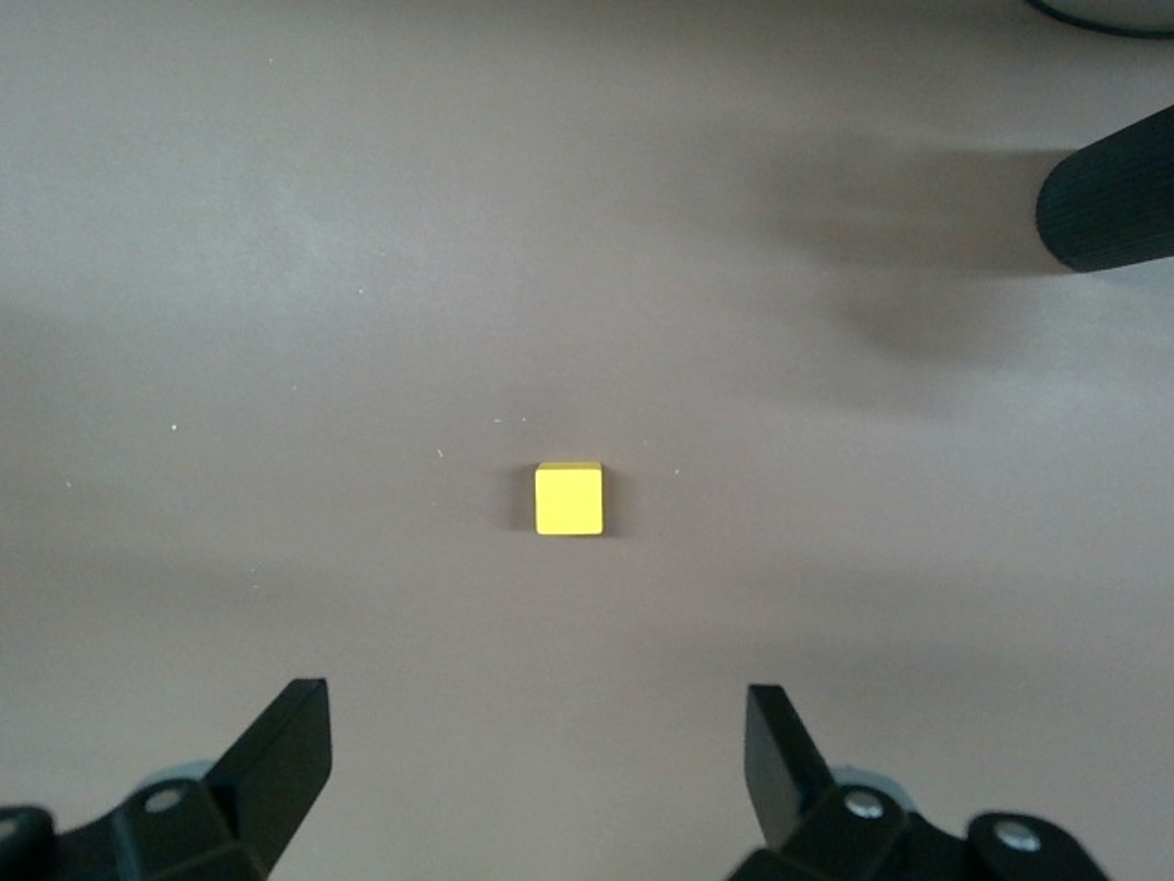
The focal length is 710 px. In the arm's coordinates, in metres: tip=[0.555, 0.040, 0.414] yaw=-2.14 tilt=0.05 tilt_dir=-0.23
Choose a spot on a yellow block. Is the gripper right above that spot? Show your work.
Yellow block: pixel (569, 487)
Spot straight below the gripper: (581, 489)
Offset right in the image: about -0.009 m
Offset up in the image: about 0.001 m
Image right, in the arm's axes = (cos(yaw), sin(yaw)) = (cos(-2.14), sin(-2.14)) = (-0.539, -0.842)
Image up, in the arm's axes = (-sin(yaw), cos(yaw)) = (0.842, -0.539)
Move = offset right * image right + offset up * image up = -0.009 * (-0.539, -0.842) + 0.001 * (0.842, -0.539) = (0.006, 0.007) m
Target = tip + move = (0.555, 0.040) + (0.006, 0.007) = (0.561, 0.047) m
Length of the move = sqrt(0.006^2 + 0.007^2) = 0.009 m
Lined up (within 0.02 m)? 0.009 < 0.02, so yes
